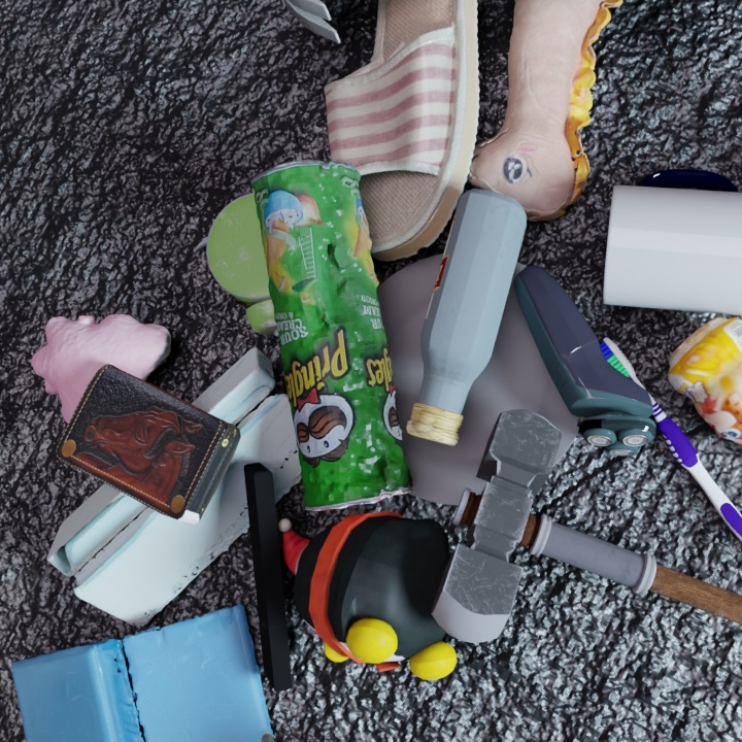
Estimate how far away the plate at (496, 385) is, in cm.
66.3
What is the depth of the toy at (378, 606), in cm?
61.5
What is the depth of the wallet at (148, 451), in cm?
62.3
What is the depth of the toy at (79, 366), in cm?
68.7
